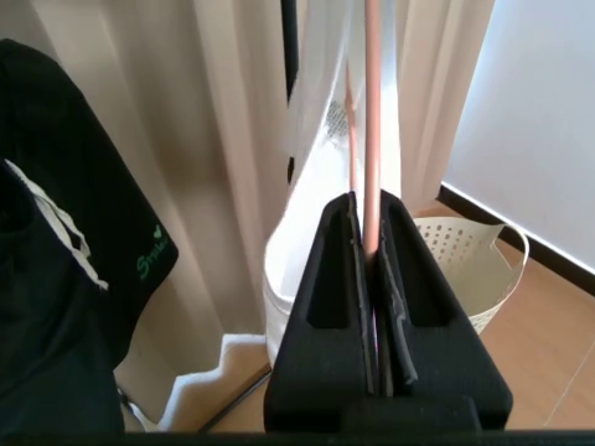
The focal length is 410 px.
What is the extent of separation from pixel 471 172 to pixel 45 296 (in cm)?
156.1

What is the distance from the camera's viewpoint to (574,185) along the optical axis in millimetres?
1320

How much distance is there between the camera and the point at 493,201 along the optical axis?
1614mm

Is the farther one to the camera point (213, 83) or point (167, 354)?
point (167, 354)

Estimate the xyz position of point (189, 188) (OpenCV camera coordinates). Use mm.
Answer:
(-226, -72, 870)

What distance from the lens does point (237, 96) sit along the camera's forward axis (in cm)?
74.3

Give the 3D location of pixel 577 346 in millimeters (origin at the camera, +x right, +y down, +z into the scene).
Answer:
(996, 441, 1348)

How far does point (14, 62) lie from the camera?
452 millimetres

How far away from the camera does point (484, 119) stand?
1442mm

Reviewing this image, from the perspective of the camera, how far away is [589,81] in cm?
110.9

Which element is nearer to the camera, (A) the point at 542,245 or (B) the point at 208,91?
(B) the point at 208,91

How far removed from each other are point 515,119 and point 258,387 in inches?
48.98

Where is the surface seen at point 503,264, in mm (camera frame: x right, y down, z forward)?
(656, 132, 1229)

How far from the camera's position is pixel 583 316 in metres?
1.427

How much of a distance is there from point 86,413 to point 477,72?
1.446 m

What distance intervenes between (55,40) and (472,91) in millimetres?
1311

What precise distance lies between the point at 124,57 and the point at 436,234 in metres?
1.076

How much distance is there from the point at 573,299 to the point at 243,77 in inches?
58.84

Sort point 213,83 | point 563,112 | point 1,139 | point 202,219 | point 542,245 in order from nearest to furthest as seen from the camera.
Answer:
point 1,139, point 213,83, point 202,219, point 563,112, point 542,245

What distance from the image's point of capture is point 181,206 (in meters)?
0.899

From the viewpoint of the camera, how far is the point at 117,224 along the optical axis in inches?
25.01

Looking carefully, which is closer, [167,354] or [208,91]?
[208,91]

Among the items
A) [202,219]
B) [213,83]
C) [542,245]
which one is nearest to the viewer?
[213,83]
